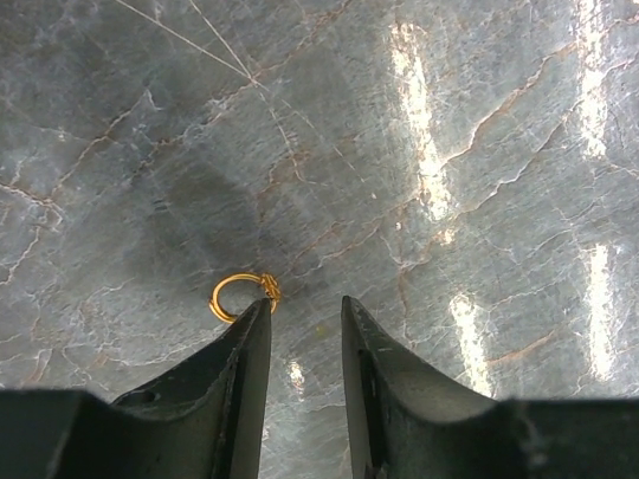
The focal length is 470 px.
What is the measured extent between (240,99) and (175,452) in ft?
0.333

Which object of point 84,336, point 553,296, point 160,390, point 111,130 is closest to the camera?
point 160,390

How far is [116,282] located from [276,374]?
6.7 cm

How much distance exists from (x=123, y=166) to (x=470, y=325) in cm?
13.7

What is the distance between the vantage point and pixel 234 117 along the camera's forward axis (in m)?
0.132

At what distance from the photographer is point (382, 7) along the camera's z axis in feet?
0.417

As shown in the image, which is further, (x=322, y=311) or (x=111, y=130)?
(x=322, y=311)

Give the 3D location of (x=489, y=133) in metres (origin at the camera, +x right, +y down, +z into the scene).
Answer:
(0.054, -0.034, 0.149)

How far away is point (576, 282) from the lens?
0.600ft

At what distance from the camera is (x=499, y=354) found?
0.192 m

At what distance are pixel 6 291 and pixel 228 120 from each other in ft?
0.286

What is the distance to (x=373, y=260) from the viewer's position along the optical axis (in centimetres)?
16.1

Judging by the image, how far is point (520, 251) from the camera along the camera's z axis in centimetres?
17.1

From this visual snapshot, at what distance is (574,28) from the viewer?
0.140 metres

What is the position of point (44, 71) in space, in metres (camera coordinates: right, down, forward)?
(-0.071, -0.043, 0.117)

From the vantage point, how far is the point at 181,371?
8.9 centimetres

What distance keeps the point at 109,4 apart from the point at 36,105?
0.108ft

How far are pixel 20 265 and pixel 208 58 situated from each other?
3.30 inches

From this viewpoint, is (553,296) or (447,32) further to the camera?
(553,296)

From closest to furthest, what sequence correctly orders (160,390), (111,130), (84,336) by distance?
(160,390) → (111,130) → (84,336)

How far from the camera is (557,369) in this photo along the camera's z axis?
20.2 centimetres

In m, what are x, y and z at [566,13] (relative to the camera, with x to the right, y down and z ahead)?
(0.072, -0.066, 0.138)

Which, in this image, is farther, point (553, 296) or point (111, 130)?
point (553, 296)
